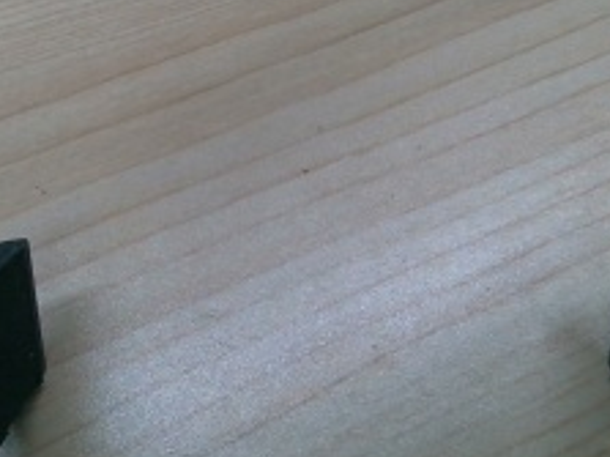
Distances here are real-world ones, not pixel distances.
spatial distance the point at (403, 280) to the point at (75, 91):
0.09 metres
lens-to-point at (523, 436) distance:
0.12 metres
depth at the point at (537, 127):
0.15 metres
